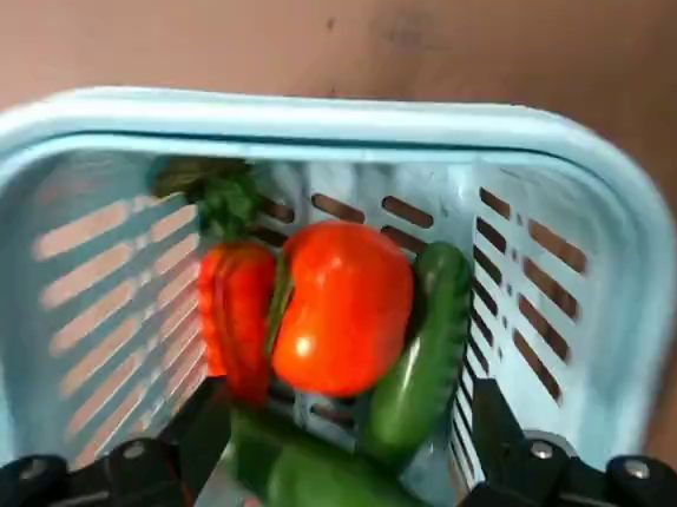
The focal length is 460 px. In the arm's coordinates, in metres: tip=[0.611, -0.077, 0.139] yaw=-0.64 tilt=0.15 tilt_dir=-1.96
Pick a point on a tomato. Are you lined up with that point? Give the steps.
Tomato: pixel (341, 307)
Spot straight below the gripper: (355, 320)
Gap right in the image: about -0.005 m
Gap up in the image: about 0.007 m
Image right, in the arm's axes = (cos(yaw), sin(yaw)) = (cos(-0.64), sin(-0.64)) = (0.802, -0.597)
Image up, in the arm's axes = (-sin(yaw), cos(yaw)) = (0.597, 0.802)
Move = gap right * image right + gap up * image up = -0.005 * (0.802, -0.597) + 0.007 * (0.597, 0.802) = (0.000, 0.009) m
Goal = tip + move = (0.611, -0.077) + (0.000, 0.009) = (0.611, -0.068) m
Length of the move = sqrt(0.000^2 + 0.009^2) = 0.009 m
Lined up (within 0.02 m)? 0.009 < 0.02, so yes
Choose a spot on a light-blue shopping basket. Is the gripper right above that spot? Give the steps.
Light-blue shopping basket: pixel (353, 119)
Spot straight below the gripper: (355, 320)
Gap right in the image: about 0.003 m
Gap up in the image: about 0.090 m
Image right, in the arm's axes = (cos(yaw), sin(yaw)) = (cos(-0.64), sin(-0.64)) = (0.802, -0.597)
Image up, in the arm's axes = (-sin(yaw), cos(yaw)) = (0.597, 0.802)
Move = gap right * image right + gap up * image up = 0.003 * (0.802, -0.597) + 0.090 * (0.597, 0.802) = (0.056, 0.070) m
Goal = tip + move = (0.611, -0.077) + (0.056, 0.070) = (0.667, -0.007) m
Length of the move = sqrt(0.056^2 + 0.070^2) = 0.090 m
Lined up (within 0.02 m)? 0.090 >= 0.02, so no
